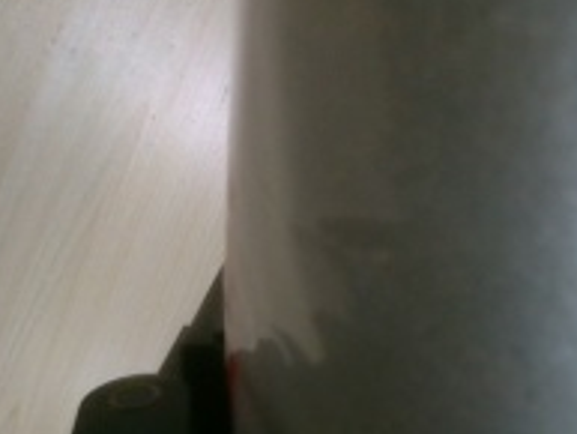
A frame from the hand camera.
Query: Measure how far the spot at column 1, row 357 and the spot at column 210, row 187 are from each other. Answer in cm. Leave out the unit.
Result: 15.8
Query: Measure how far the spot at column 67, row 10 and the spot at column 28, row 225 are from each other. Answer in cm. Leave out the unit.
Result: 8.1
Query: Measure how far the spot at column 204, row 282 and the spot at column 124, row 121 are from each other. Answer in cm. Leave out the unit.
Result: 18.3
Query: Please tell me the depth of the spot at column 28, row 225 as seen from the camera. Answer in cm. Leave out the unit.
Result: 25.6
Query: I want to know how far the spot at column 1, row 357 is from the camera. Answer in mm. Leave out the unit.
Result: 275
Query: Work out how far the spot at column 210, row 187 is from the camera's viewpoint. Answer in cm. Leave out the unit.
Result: 39.5
